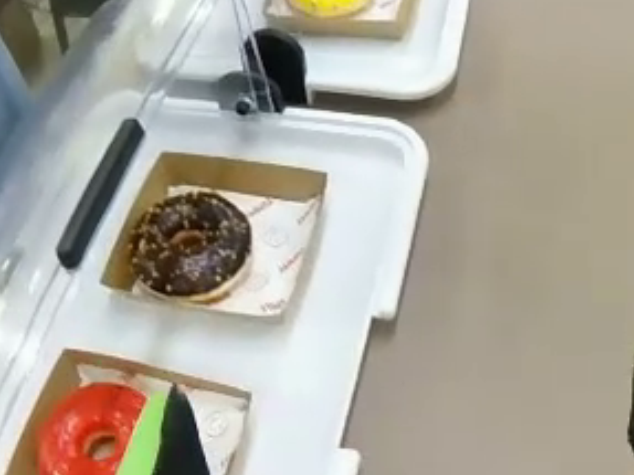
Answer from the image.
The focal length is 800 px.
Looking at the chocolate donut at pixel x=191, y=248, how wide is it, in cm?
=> I'd say 9.1 cm.
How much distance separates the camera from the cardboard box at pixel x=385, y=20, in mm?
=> It's 763 mm away.
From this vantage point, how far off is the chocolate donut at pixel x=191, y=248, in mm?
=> Close to 582 mm.
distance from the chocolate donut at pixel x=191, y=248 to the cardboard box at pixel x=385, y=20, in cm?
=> They're about 31.1 cm apart.
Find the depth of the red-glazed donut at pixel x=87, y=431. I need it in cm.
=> Roughly 46.9 cm.
